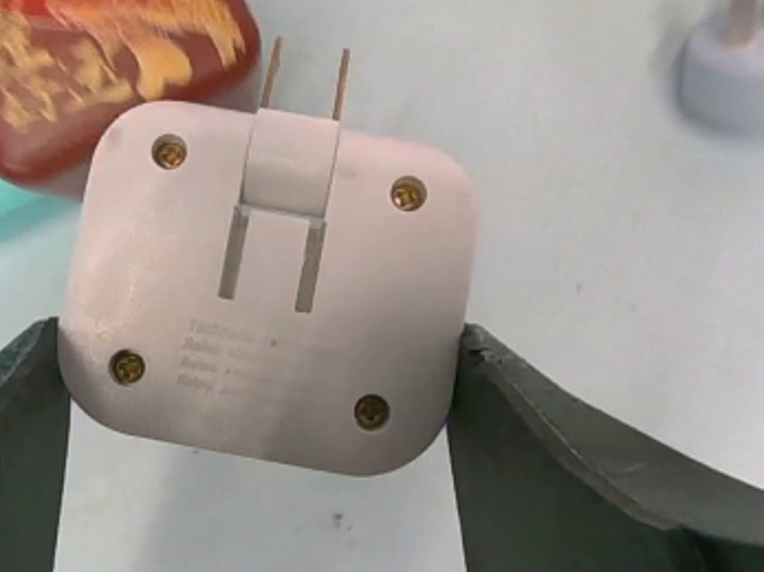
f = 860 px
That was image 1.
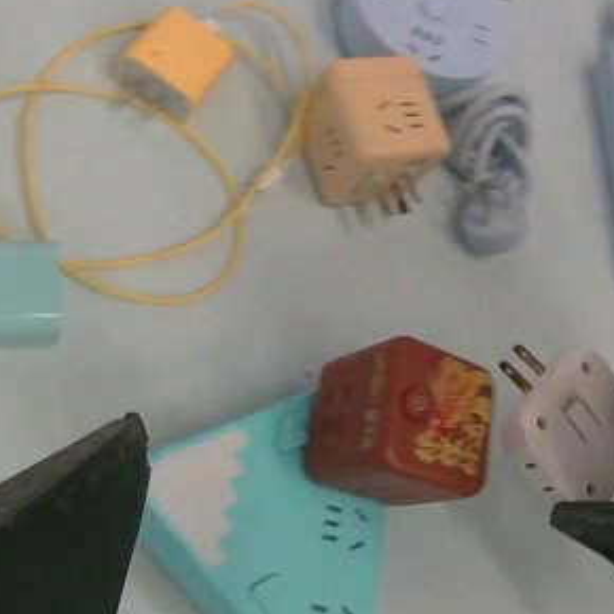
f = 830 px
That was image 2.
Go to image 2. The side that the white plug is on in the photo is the right.
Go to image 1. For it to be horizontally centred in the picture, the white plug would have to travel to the right.
